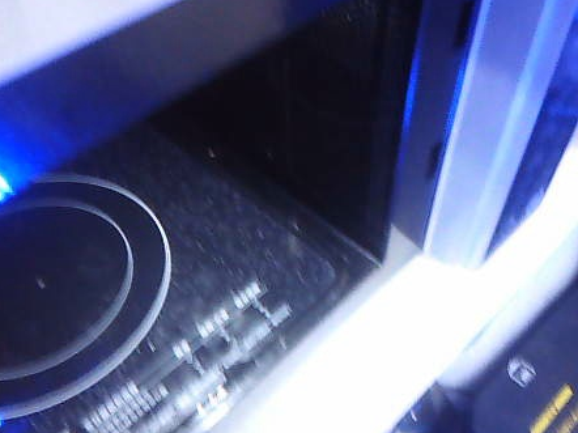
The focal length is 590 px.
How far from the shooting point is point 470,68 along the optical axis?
0.266 m

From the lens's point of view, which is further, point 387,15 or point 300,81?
point 300,81

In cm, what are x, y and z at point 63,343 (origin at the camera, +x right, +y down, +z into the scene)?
(-11.7, 6.6, 31.4)

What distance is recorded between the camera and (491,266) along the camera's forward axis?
38.0cm

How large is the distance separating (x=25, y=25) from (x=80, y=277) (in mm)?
246

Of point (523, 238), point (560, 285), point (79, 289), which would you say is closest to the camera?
point (79, 289)

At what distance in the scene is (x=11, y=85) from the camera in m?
0.112

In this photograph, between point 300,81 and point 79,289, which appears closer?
point 300,81

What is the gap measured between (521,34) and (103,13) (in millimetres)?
181

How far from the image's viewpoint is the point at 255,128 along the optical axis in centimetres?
34.8

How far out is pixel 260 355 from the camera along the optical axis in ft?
0.998

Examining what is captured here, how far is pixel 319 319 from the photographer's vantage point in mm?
316

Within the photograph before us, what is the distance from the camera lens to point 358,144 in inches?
11.25

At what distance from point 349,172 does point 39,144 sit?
0.198m

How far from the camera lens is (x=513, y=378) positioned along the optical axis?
0.586 metres

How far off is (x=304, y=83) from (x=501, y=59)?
9.1 cm

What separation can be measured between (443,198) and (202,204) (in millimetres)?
147

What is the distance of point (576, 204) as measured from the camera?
0.430m

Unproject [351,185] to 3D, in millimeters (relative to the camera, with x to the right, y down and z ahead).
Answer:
(33, -17, 311)

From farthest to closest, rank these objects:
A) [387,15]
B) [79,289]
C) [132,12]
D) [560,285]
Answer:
[560,285] > [79,289] > [387,15] > [132,12]

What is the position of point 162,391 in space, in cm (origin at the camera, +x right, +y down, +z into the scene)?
(-6.2, 8.6, 29.4)

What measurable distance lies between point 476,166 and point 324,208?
3.52 inches

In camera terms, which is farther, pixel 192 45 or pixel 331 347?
pixel 331 347
